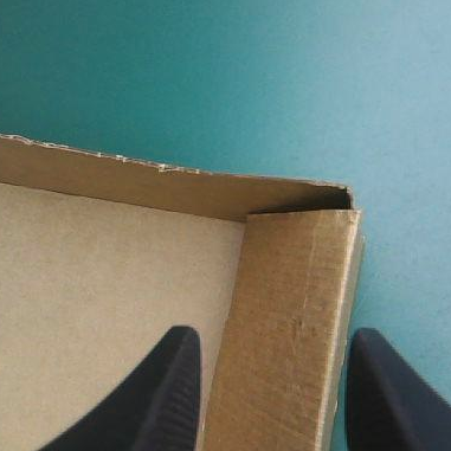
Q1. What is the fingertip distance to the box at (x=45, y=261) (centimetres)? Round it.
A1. 25

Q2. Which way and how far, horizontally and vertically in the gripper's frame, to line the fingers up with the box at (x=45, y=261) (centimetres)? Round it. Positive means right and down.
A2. -13, 7

